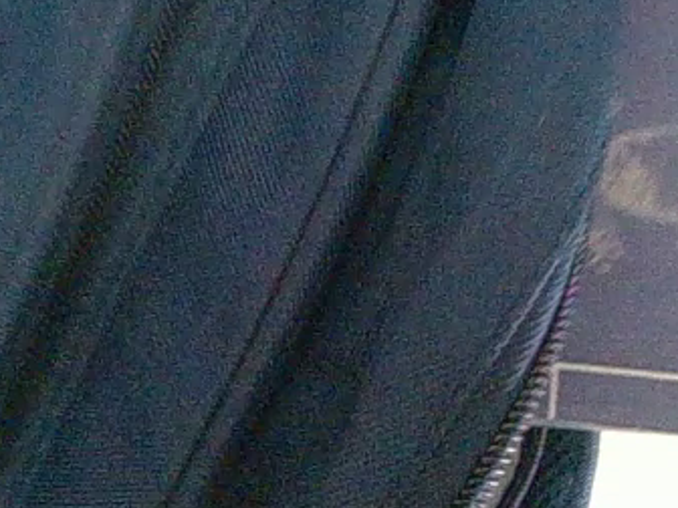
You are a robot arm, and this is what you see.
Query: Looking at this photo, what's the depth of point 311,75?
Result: about 0.120 meters
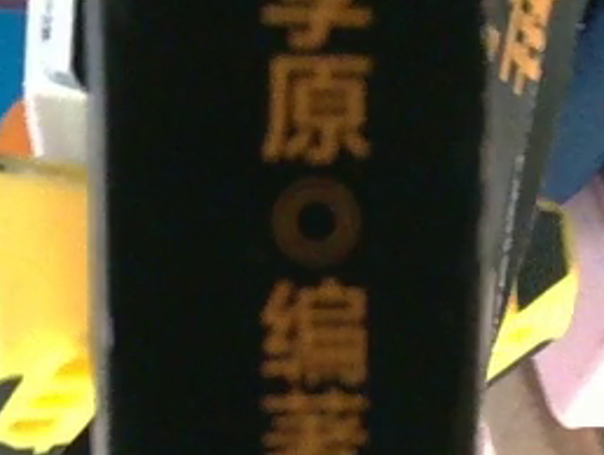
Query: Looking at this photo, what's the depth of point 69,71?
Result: about 0.223 meters
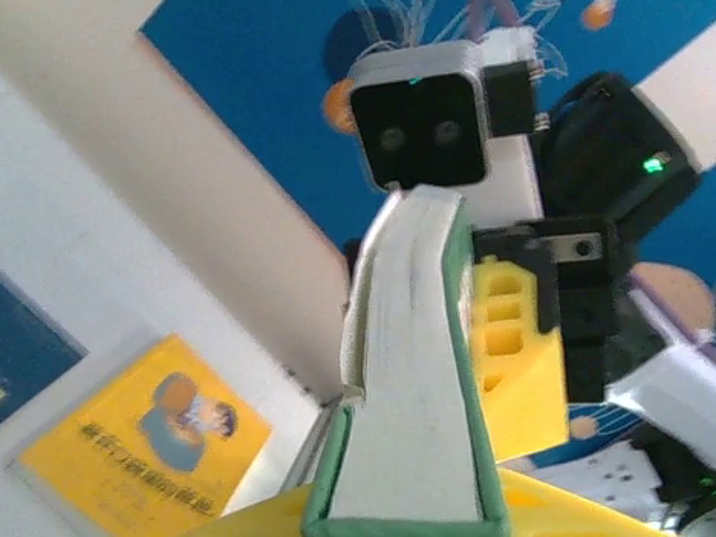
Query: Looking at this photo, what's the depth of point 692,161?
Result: about 0.259 meters
